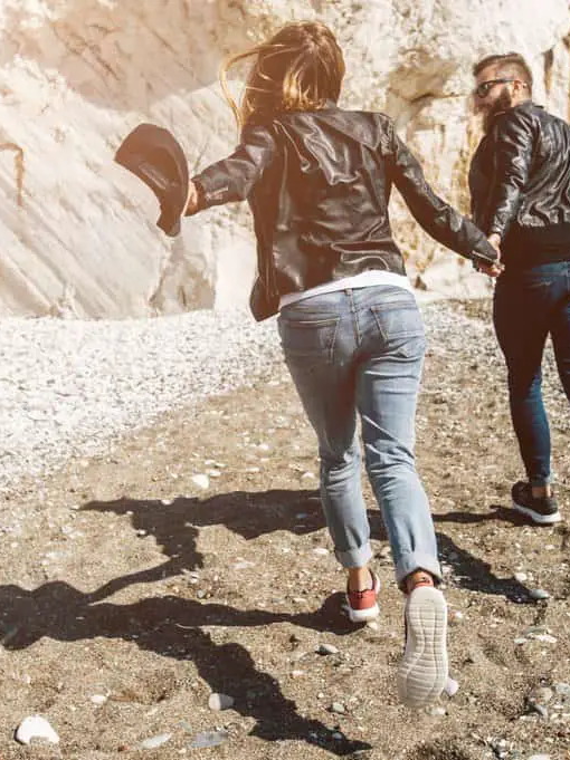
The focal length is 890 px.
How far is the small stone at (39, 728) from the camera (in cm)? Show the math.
Opposite edges: (14, 737), (59, 737)
Physical size ~ 15.9 cm
Size in pixels = 59 - 14 = 45 px
Depth = focal length * physical size / size in pixels = 890 * 15.9 / 45 = 314.5 cm
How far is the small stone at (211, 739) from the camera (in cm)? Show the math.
Opposite edges: (190, 741), (227, 737)
Physical size ~ 12.4 cm
Size in pixels = sqrt((227 - 190)**2 + (741 - 737)**2) = 37 px
Depth = focal length * physical size / size in pixels = 890 * 12.4 / 37 = 298.3 cm
